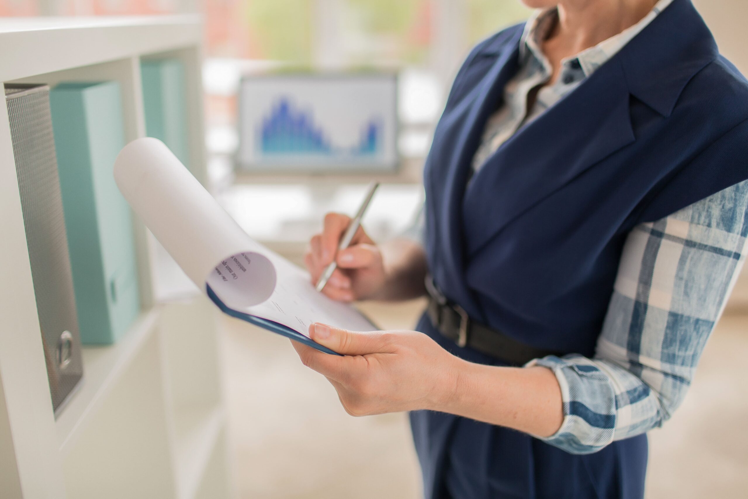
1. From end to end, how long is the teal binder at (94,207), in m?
0.29 m.
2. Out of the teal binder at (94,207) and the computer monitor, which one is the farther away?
The computer monitor.
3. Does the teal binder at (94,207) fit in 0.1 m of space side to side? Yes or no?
Yes.
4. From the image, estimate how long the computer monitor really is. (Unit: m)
0.47 m.
